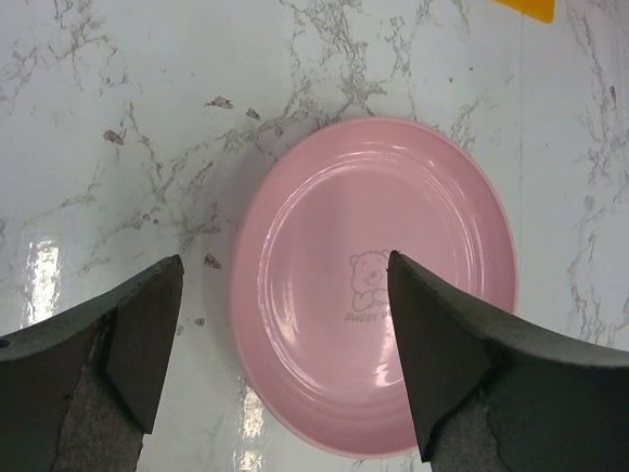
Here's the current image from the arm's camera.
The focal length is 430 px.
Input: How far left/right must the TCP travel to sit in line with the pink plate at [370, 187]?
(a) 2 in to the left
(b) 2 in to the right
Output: (b) 2 in to the right
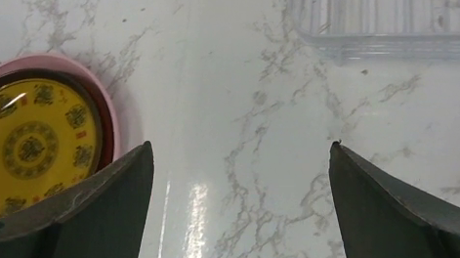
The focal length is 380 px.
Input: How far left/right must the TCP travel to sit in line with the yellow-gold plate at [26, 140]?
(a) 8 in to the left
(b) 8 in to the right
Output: (a) 8 in to the left
